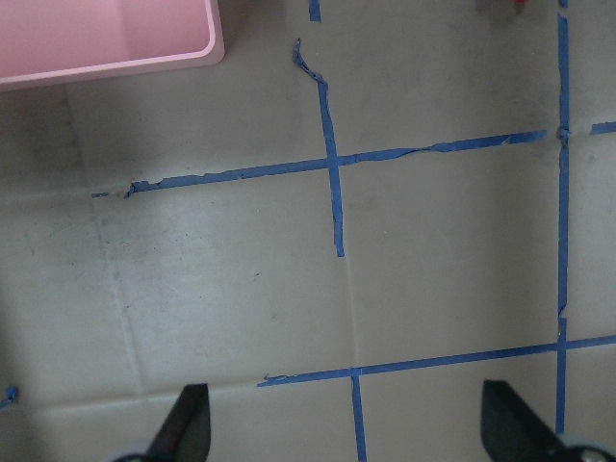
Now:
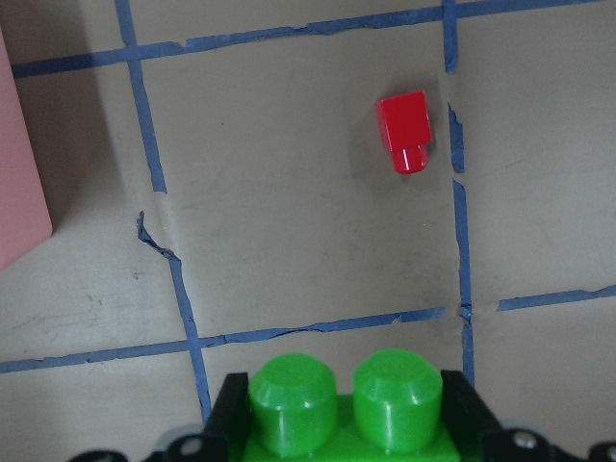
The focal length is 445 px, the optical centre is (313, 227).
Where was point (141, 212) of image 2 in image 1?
[299, 39]
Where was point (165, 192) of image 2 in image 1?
[319, 21]
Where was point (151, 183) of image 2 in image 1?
[309, 13]
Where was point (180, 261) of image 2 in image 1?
[327, 84]
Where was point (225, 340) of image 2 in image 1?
[359, 158]
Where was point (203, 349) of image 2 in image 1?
[340, 167]
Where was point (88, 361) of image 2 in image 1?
[241, 177]
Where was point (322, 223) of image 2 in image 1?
[448, 51]
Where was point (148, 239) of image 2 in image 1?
[302, 63]
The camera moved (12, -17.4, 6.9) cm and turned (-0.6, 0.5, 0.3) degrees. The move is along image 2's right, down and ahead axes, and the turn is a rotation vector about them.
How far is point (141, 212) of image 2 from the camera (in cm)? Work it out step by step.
Match in image 1: (299, 39)
Lens distortion: small
Corrected for the turn = (299, 39) rotated by (0.6, -0.5, -0.3) degrees = (294, 34)
Parallax in y = 34 − 212 = -178 px
Pixels from centre = 34 − 227 = -193 px
Depth = (focal length × move down − pixels from centre × move ahead) ÷ parallax = (445 × (-17.4) − (-193) × 6.9) ÷ (-178) = (-7743 − (-1331.7)) ÷ (-178) = -6411.3 ÷ (-178) = 36.0 cm
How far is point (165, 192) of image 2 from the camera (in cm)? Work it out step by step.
Match in image 1: (319, 21)
Lens distortion: small
Corrected for the turn = (319, 21) rotated by (0.6, -0.5, -0.3) degrees = (314, 15)
Parallax in y = 15 − 192 = -177 px
Pixels from centre = 15 − 227 = -212 px
Depth = (focal length × move down − pixels from centre × move ahead) ÷ parallax = (445 × (-17.4) − (-212) × 6.9) ÷ (-177) = (-7743 − (-1462.8)) ÷ (-177) = -6280.2 ÷ (-177) = 35.5 cm
